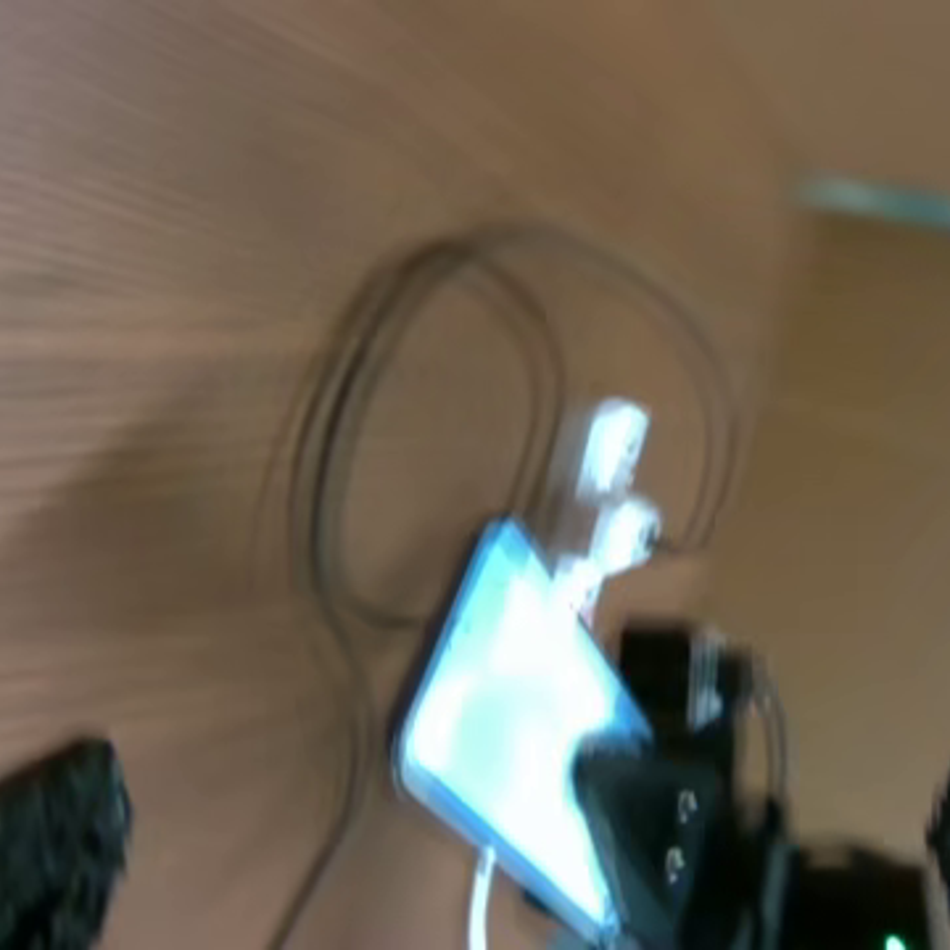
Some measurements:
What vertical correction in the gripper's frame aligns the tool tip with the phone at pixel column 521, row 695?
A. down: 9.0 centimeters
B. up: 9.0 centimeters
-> A
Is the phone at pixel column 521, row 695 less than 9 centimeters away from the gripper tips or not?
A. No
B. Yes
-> A
